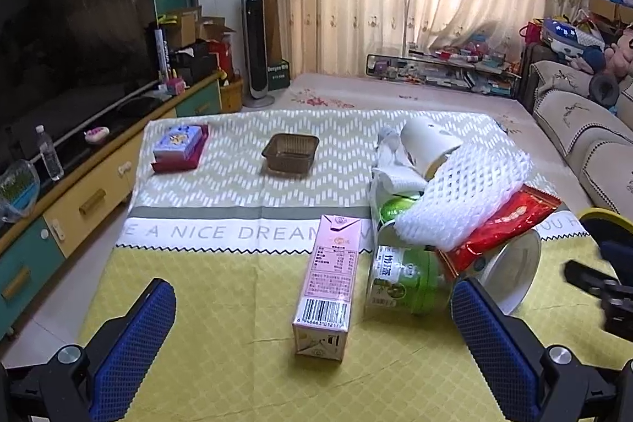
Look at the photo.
When rendering a z-buffer whose values increase with distance from the camera, which has the smaller value, the white cup or the red wrapper?
the red wrapper

If I add a logo on one half, which half makes it overlap the white cup, left or right?
right

Moving the red wrapper and the TV only sideways so that one eclipses the other as seen from the camera, which gets eclipsed, the TV or the red wrapper?
the TV

Scanning sideways across the image, starting from which edge, left or right, would the TV turn up sooner?
left

With x increasing rightward, is the step dx from the white paper bowl near (516, 271) to the image centre positive?
no

